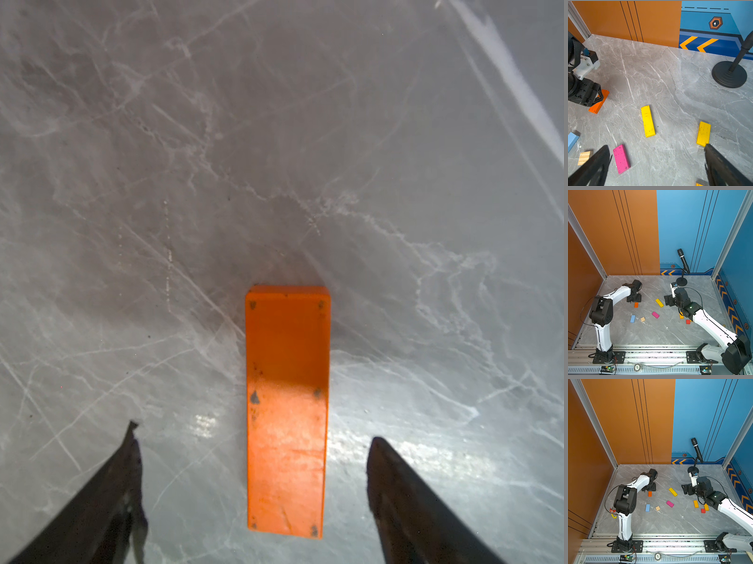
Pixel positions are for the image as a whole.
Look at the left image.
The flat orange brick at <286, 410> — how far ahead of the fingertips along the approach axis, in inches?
~0.6 in
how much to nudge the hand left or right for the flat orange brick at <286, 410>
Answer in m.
Right: 0.010 m
